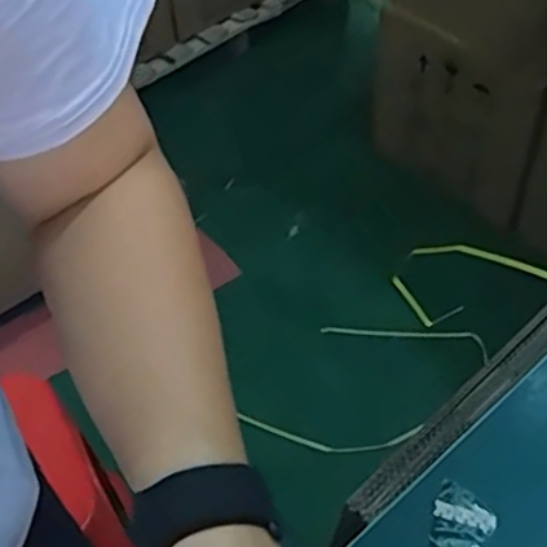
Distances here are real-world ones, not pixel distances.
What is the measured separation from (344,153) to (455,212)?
0.486m

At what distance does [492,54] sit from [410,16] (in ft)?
0.822

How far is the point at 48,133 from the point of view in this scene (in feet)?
0.991

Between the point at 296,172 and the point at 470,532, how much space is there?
187.5 cm

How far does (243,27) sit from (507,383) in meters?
1.962

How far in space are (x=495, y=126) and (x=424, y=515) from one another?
4.114 feet

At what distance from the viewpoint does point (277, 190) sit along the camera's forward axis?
229.7 centimetres

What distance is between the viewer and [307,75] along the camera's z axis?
8.088 ft

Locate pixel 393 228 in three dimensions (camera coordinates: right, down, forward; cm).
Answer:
(35.8, -13.5, 224.7)

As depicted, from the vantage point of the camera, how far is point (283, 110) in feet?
7.903

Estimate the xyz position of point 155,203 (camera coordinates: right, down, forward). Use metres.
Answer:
(-0.056, -0.033, 0.361)

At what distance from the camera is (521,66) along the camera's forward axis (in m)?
1.524

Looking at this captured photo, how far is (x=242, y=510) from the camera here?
0.295 meters

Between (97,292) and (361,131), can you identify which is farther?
(361,131)

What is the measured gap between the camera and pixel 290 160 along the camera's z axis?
2.354 m

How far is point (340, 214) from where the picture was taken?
231.2cm

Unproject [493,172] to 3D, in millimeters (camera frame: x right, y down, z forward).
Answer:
(509, -234, 1748)

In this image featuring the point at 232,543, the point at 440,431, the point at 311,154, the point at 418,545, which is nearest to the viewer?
the point at 232,543

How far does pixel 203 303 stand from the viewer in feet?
1.179

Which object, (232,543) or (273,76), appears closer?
(232,543)

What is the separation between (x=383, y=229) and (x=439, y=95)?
2.022 feet

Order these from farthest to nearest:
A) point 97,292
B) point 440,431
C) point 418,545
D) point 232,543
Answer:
point 440,431, point 418,545, point 97,292, point 232,543

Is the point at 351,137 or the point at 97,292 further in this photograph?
the point at 351,137
